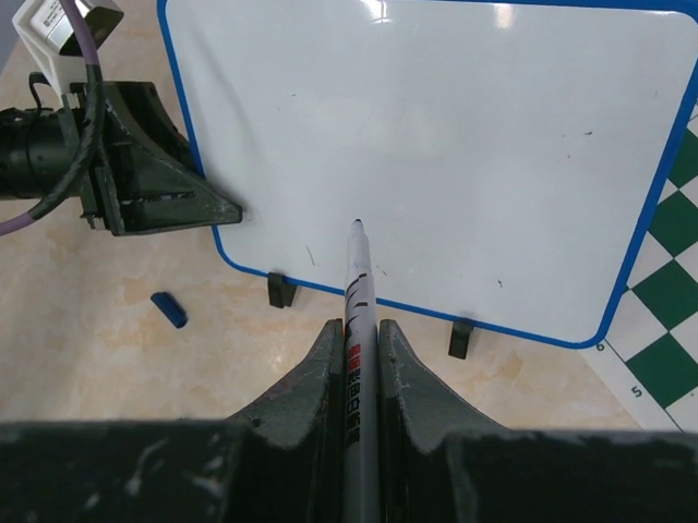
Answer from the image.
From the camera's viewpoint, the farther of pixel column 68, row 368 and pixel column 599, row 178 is pixel column 68, row 368.
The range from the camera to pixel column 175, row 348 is 43.3 cm.
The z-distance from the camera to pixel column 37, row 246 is 52.1 cm.
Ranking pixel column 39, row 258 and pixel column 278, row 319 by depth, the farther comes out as pixel column 39, row 258.
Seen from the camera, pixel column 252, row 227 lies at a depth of 37.8 cm.
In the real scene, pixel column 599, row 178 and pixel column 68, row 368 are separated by 48.3 cm, point to point.
